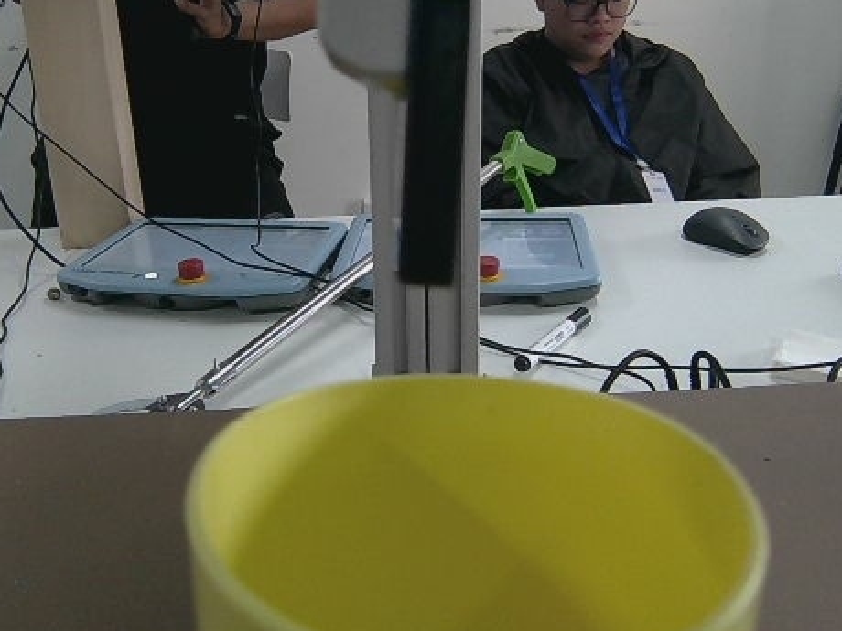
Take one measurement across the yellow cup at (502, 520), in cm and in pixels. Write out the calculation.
True span ≈ 7.1 cm
Edge pixels: (187, 520), (762, 520)
Span in the image = 762 - 187 = 575 px
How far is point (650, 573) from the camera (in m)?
0.12
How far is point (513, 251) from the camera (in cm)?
100.9
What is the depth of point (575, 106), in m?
1.59
